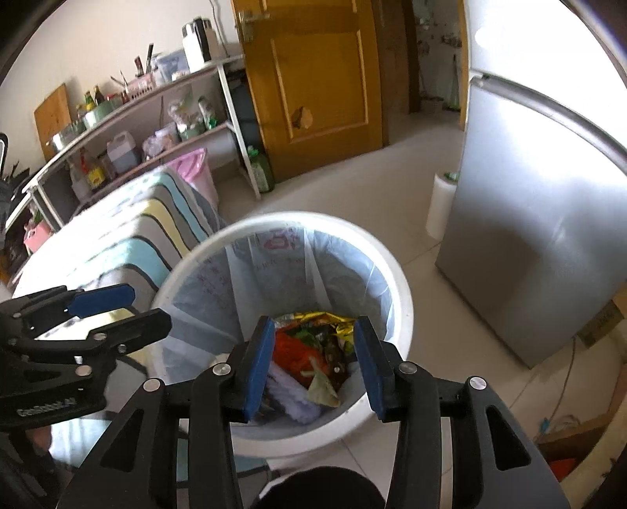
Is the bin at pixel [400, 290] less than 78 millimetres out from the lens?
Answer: no
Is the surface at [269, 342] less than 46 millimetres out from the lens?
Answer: no
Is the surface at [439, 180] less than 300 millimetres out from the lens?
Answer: no
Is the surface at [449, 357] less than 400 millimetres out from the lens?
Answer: no
